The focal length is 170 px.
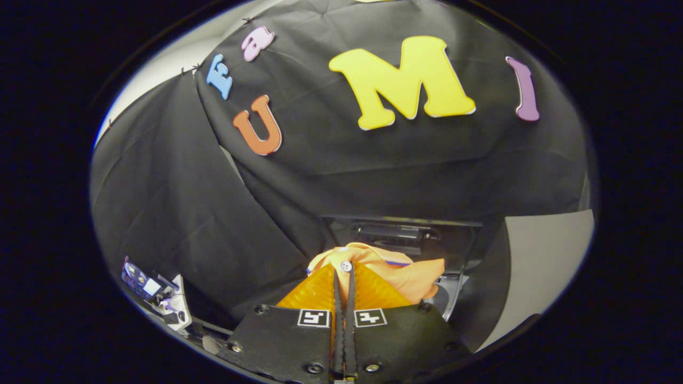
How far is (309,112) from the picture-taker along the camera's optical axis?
1.734 ft

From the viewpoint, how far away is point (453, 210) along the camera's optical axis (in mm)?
608

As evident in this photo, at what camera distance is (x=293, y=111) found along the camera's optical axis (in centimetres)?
53.9

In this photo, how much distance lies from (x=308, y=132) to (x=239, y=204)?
0.645 m

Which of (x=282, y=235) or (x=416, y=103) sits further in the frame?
(x=282, y=235)

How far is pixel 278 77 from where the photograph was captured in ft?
1.445

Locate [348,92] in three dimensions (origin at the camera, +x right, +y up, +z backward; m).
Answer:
(0.005, 0.355, -0.433)

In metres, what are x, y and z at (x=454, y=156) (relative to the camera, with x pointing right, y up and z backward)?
(0.349, 0.138, -0.460)

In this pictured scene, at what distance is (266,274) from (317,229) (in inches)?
21.98

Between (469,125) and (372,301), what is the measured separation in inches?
21.53

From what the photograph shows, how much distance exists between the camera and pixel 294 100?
19.79 inches

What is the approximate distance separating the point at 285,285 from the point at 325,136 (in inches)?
48.91

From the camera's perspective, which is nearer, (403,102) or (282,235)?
(403,102)

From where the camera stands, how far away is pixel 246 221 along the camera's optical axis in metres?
0.899

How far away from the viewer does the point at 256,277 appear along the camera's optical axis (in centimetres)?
94.6

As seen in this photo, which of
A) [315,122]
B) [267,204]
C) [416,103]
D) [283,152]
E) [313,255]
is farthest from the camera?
[313,255]

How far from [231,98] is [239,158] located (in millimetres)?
380

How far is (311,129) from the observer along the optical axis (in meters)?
0.577

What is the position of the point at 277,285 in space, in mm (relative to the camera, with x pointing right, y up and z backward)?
(-525, -799, -1057)

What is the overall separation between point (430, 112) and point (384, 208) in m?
0.479

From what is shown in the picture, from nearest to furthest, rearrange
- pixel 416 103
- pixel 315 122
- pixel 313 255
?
pixel 416 103
pixel 315 122
pixel 313 255

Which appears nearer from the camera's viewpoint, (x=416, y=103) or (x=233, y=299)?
(x=416, y=103)

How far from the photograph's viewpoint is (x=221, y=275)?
0.761 metres
